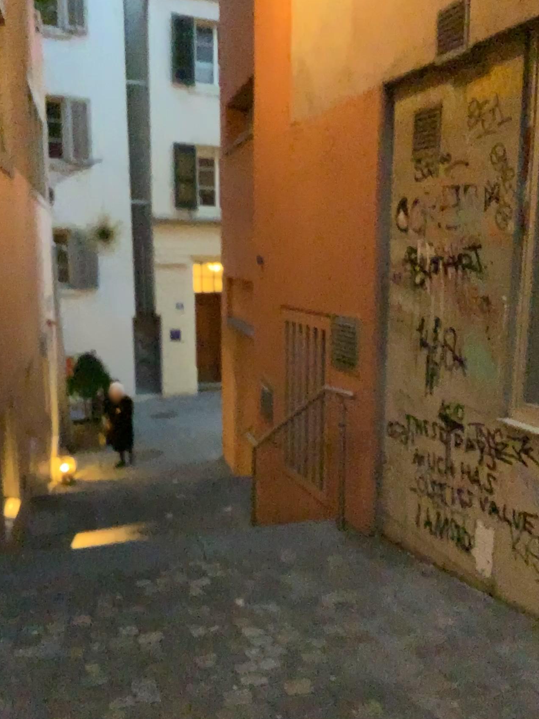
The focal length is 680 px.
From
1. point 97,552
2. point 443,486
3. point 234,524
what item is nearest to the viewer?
point 443,486

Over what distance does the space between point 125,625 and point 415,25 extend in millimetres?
3171

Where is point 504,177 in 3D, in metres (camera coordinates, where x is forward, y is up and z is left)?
(2.92, 0.79, -1.02)

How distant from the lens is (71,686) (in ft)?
8.15

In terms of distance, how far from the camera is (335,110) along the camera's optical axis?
422 centimetres

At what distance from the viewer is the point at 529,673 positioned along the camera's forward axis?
243 centimetres

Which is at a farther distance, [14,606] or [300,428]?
[300,428]

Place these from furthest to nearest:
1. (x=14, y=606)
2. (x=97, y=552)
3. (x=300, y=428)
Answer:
(x=300, y=428), (x=97, y=552), (x=14, y=606)

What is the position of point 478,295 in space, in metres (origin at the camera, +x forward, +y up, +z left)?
(3.12, 0.30, -0.97)

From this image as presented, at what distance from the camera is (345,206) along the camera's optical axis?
4.18 meters

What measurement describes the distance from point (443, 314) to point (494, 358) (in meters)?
0.42

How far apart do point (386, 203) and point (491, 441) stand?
1.50 m

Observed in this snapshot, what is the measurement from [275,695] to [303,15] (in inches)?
163

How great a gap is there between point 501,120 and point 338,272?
61.7 inches

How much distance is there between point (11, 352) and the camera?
4.93m

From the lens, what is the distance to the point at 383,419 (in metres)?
4.01

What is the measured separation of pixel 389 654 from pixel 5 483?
303cm

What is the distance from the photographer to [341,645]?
2706 mm

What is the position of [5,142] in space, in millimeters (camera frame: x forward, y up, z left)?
(4734, 1507, 1837)

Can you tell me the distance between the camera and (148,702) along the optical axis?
2.37 metres

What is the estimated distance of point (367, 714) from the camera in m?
2.23

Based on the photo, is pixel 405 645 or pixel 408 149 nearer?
pixel 405 645

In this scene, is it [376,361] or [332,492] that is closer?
[376,361]
